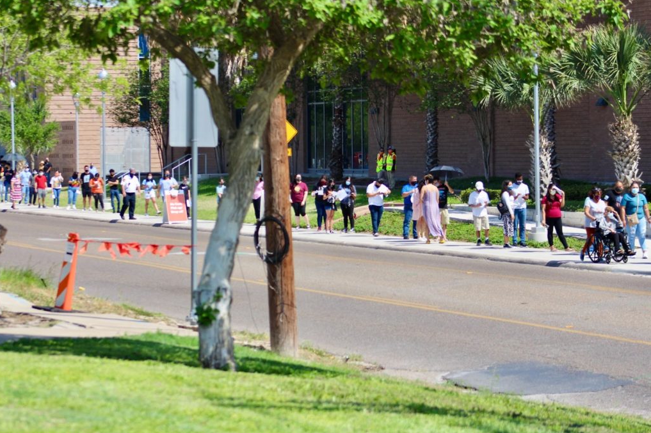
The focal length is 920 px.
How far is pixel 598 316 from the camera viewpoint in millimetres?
13712

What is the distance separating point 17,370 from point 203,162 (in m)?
48.9

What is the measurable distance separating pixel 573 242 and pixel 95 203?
23.5 meters

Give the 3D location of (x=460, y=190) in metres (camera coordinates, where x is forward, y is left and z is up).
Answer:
(37.19, -5.47, 1.06)

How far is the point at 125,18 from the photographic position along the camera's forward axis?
8023 millimetres

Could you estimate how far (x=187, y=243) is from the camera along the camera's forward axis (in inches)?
1026

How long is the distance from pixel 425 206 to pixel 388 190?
103 inches

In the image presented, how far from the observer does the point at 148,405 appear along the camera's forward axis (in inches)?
245

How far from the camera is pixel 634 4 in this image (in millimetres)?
33788

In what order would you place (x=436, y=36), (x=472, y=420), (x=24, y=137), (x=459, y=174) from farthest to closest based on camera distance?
(x=24, y=137) → (x=459, y=174) → (x=436, y=36) → (x=472, y=420)

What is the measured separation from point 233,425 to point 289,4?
4.26 meters

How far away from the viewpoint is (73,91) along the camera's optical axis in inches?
592

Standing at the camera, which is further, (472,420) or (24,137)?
(24,137)

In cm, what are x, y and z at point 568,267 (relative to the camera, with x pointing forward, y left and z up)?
(2042, -541, -112)

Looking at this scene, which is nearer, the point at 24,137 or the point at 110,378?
the point at 110,378

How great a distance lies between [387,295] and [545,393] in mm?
6520

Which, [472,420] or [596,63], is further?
[596,63]

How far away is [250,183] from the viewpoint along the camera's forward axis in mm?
8211

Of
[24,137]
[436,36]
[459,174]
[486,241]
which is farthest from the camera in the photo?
[24,137]

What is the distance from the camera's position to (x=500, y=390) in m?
9.59

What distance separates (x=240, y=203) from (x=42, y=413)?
2897 mm

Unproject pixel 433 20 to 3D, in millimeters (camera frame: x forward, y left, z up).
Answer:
(8837, -1041, 1885)

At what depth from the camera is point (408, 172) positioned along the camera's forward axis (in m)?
43.7
